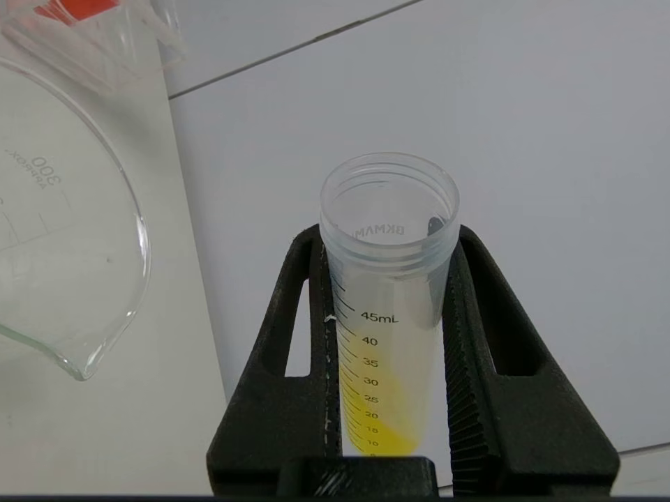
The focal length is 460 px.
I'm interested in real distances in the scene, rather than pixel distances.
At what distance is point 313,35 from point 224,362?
1.009 feet

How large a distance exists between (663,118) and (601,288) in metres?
0.139

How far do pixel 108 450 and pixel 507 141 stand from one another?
349 millimetres

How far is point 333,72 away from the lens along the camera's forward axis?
1.355 feet

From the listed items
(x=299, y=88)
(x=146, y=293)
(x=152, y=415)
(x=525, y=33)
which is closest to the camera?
(x=152, y=415)

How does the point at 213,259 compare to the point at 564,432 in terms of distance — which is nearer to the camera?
the point at 564,432

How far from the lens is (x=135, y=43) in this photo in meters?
0.310

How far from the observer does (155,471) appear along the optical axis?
27.4 cm

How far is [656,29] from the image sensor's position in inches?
13.66

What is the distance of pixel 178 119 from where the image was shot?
1.466ft

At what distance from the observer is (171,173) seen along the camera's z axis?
15.90 inches

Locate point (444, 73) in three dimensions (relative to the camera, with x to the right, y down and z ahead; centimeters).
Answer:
(9.4, -15.2, 38.7)

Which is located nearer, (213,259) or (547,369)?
(547,369)

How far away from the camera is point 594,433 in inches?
2.67

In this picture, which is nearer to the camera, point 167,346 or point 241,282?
point 167,346

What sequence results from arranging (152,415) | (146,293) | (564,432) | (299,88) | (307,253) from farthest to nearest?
(299,88)
(146,293)
(152,415)
(307,253)
(564,432)

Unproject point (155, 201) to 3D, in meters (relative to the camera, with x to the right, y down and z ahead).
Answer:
(-0.143, -0.040, 0.366)

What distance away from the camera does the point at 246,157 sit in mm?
424

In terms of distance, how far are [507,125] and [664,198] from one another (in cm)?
12.8

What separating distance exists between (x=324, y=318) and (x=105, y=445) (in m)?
0.210

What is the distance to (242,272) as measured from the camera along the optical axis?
409 millimetres

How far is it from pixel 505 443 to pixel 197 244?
38.8 cm

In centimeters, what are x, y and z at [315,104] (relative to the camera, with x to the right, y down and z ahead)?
(-1.8, -13.2, 41.3)
